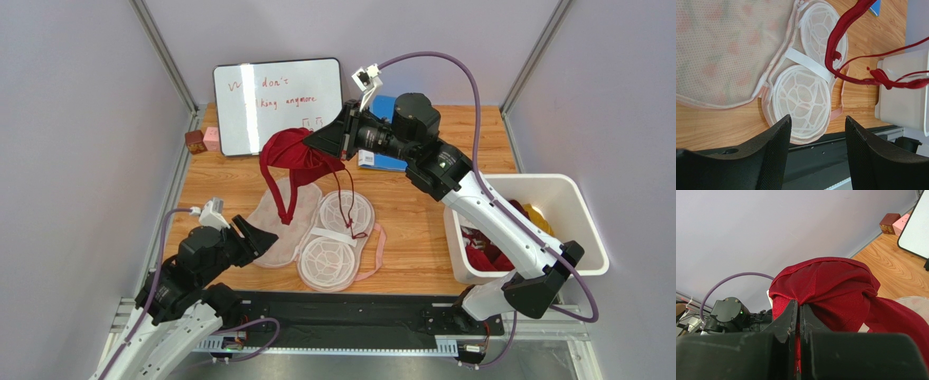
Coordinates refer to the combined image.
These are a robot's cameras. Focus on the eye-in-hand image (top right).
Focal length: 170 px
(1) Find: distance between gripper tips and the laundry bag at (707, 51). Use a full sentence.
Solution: Distance from the claw tips to the laundry bag at (707, 51) is estimated at 8.2 in.
